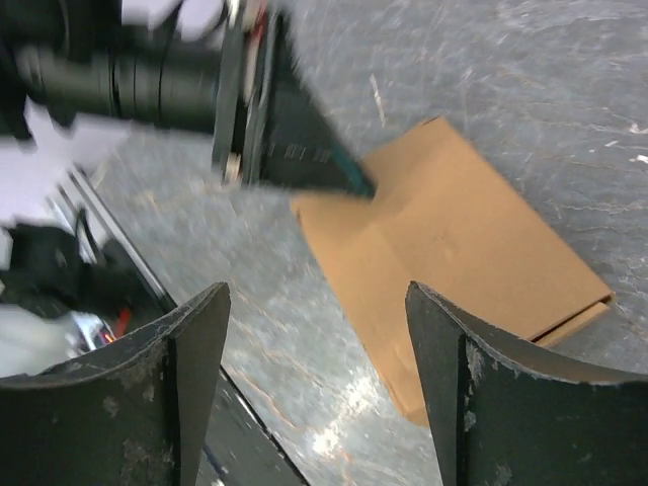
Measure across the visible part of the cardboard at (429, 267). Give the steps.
True span ~ 13.7 cm
Edges: (348, 317), (529, 207)
Apparent span = sqrt((529 - 348)**2 + (317 - 207)**2) = 212 px
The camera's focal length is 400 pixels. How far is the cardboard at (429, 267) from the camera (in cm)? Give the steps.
Depth = focal length * true span / apparent span = 400 * 13.7 / 212 = 25.8 cm
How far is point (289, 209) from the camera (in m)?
0.42
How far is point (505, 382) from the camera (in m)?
0.07
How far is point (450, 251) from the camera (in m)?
0.26
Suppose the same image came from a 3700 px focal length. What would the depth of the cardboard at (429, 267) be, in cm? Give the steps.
Depth = focal length * true span / apparent span = 3700 * 13.7 / 212 = 239.1 cm
